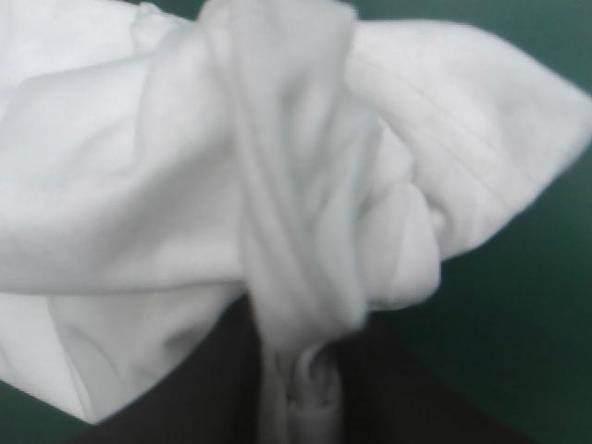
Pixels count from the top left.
Question: From the camera, how far is the spot at [541, 406]? Round it.
Answer: 10 cm

Question: distance from camera to the spot at [65, 225]? Round it.
Answer: 10 cm

Question: Out of the spot at [183, 138] and the spot at [24, 361], which is closer in?
Answer: The spot at [183, 138]

Question: What is the Euclidean distance between the spot at [65, 225] and the spot at [183, 138]? Round it.
Answer: 3 cm

Question: Work out how far the spot at [167, 404] is from the camera's viewpoint. Round it.
Answer: 7 cm

Question: Please tell me whether the spot at [217, 366] or the spot at [312, 396] is farther from the camera.
Answer: The spot at [312, 396]

Question: Could you tell me how far apart the spot at [312, 396] and the spot at [24, 361] really are? Round it.
Answer: 9 cm

